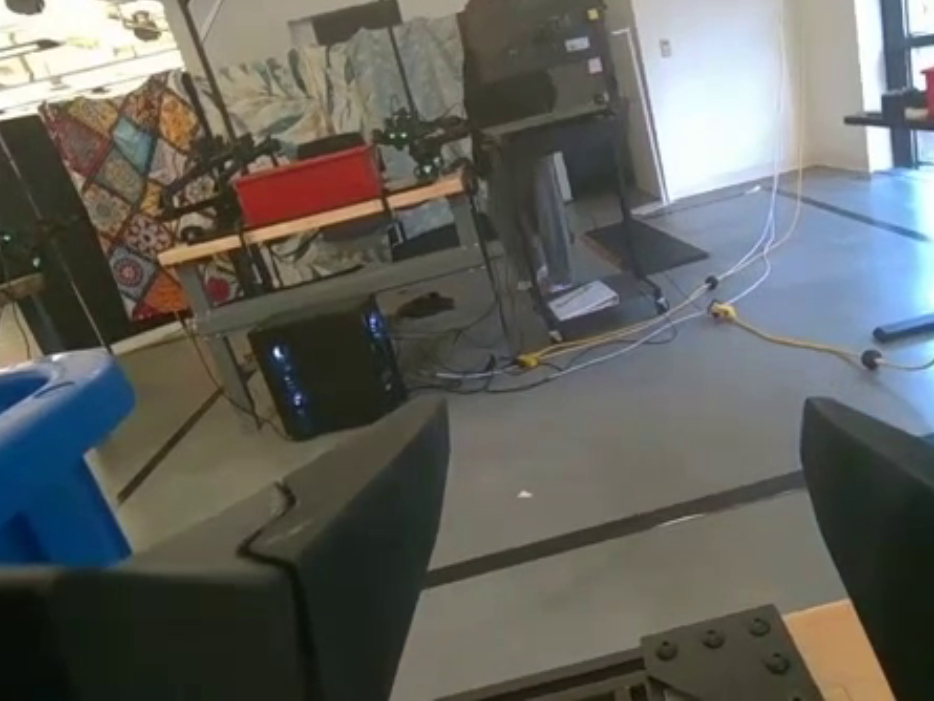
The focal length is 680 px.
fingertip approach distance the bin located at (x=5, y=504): 3.5cm
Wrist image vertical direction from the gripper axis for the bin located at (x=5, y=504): down
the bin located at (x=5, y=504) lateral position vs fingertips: left 14.2cm
